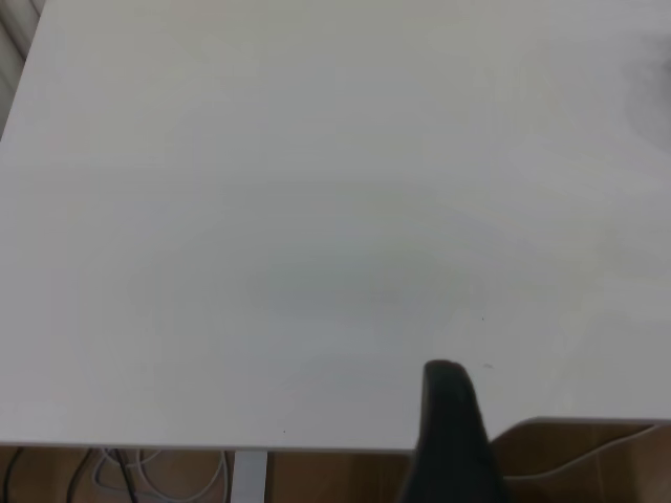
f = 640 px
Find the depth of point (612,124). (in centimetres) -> 55.8 centimetres.
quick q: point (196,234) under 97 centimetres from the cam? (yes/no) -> Yes.
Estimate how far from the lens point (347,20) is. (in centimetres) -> 61.7 centimetres.
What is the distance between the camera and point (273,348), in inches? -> 18.8 inches.
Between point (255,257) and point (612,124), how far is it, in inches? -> 12.8 inches.
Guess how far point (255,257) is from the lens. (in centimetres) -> 51.1 centimetres.
